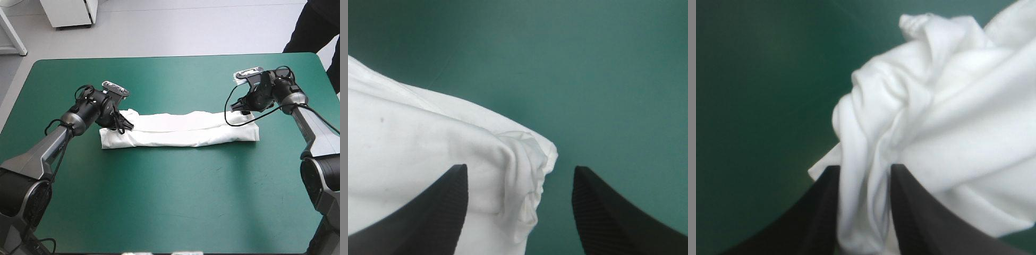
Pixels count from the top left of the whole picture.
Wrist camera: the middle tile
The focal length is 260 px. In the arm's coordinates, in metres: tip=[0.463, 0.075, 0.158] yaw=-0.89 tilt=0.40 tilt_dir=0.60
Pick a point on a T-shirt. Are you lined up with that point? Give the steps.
T-shirt: at (428, 138)
Spot straight below the gripper: (515, 161)
Error right in the image: about -0.055 m
Error up in the image: about 0.018 m
Image right, in the arm's axes = (cos(yaw), sin(yaw)) = (cos(-0.89), sin(-0.89)) = (0.629, -0.777)
Image up, in the arm's axes = (-sin(yaw), cos(yaw)) = (0.777, 0.629)
Move = error right * image right + error up * image up = -0.055 * (0.629, -0.777) + 0.018 * (0.777, 0.629) = (-0.021, 0.054) m
Target = tip + move = (0.463, 0.075) + (-0.021, 0.054) = (0.442, 0.129) m
Distance to move = sqrt((-0.021)^2 + 0.054^2) = 0.058 m
Lined up (within 0.02 m)? 0.058 >= 0.02, so no
